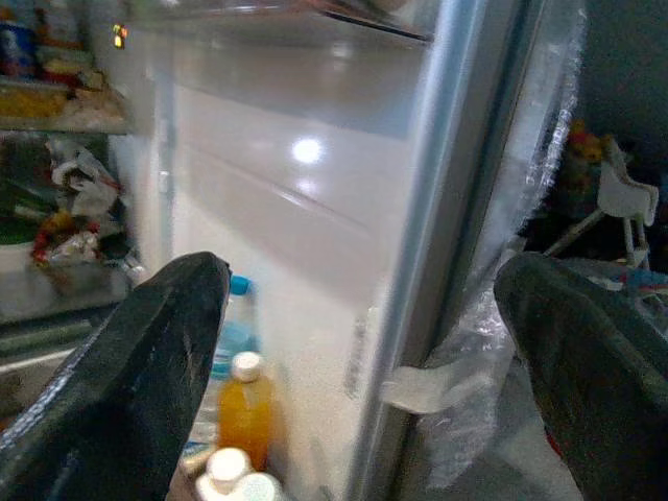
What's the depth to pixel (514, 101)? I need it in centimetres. The depth is 24.8 centimetres.
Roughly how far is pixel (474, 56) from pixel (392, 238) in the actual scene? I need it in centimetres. That's roughly 12.8 centimetres.
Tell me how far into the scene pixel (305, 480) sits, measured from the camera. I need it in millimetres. Somewhere near 447 millimetres.
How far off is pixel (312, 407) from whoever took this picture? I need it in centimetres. Roughly 42.1 centimetres from the viewpoint.
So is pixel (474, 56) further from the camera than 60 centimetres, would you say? nope
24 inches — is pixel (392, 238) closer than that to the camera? yep
